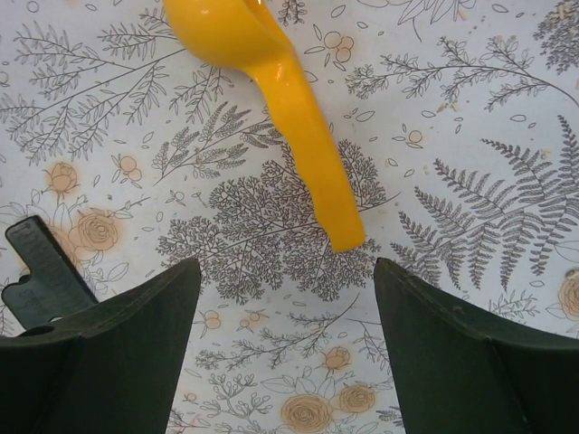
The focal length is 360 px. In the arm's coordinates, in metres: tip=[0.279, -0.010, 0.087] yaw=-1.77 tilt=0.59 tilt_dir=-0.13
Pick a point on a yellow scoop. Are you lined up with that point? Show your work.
Yellow scoop: at (232, 33)
Spot straight below the gripper: (294, 216)
Error right in the picture ~ -0.024 m
Error up in the picture ~ 0.095 m
Picture right, in the arm's axes = (cos(yaw), sin(yaw)) = (cos(-1.77), sin(-1.77)) = (-0.198, -0.980)
Picture up, in the arm's axes = (-sin(yaw), cos(yaw)) = (0.980, -0.198)
Move = error right * picture right + error up * picture up = -0.024 * (-0.198, -0.980) + 0.095 * (0.980, -0.198) = (0.098, 0.005) m
Goal = tip + move = (0.279, -0.010) + (0.098, 0.005) = (0.377, -0.005) m
Length of the move = sqrt(0.098**2 + 0.005**2) = 0.098 m
Lined up (within 0.02 m)? 0.098 >= 0.02, so no
